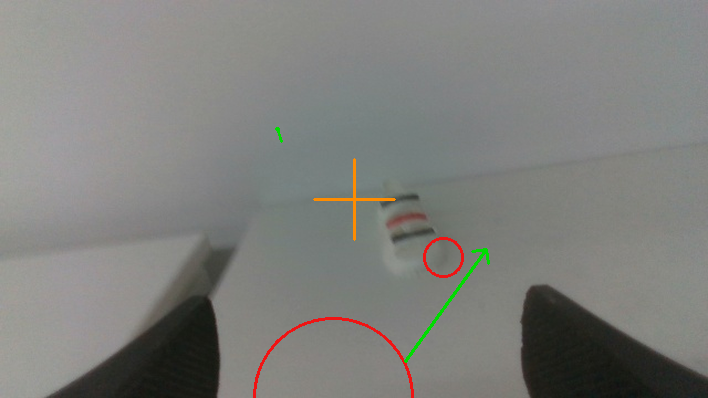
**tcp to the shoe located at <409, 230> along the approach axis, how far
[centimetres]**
32.7

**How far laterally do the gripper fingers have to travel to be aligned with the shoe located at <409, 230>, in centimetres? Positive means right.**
4.9

